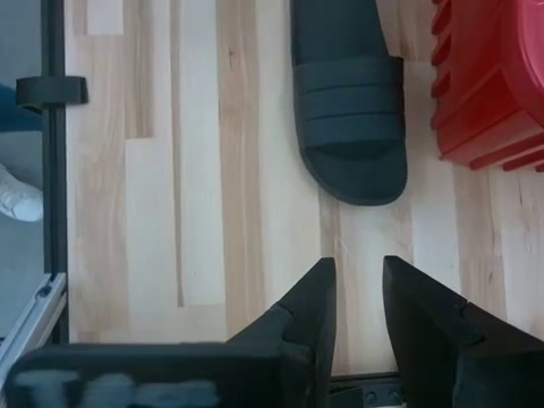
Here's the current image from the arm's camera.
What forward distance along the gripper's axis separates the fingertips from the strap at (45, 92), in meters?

0.251 meters.

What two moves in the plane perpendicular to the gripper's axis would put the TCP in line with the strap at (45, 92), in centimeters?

Left by 26.6 centimeters, up by 3.6 centimeters.

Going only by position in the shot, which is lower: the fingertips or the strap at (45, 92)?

The fingertips.

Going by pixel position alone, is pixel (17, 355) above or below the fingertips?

Below.

